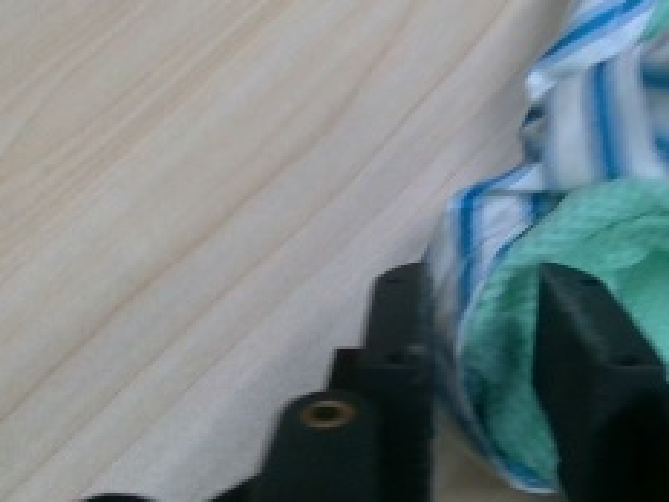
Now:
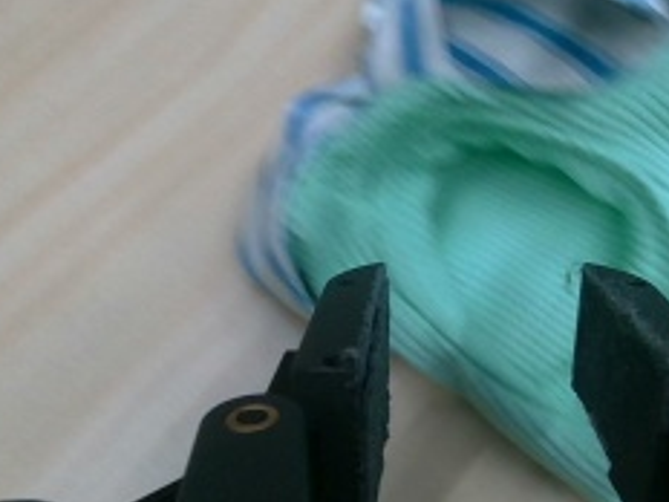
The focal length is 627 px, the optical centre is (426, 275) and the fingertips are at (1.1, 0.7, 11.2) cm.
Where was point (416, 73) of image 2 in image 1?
[612, 171]
